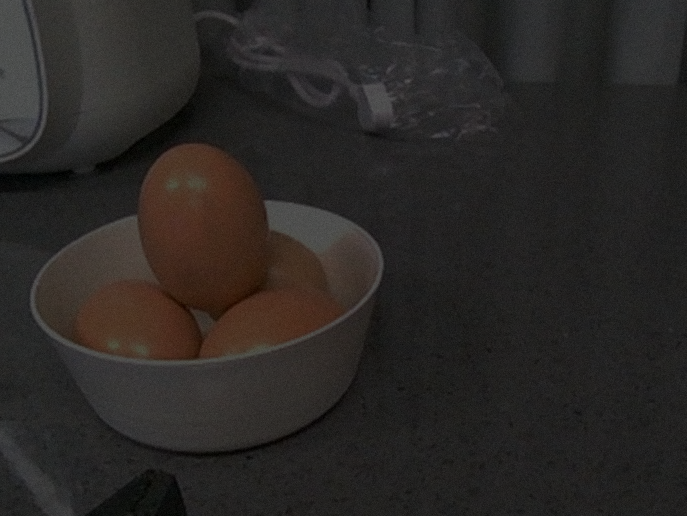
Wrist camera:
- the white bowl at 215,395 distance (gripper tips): 6 inches
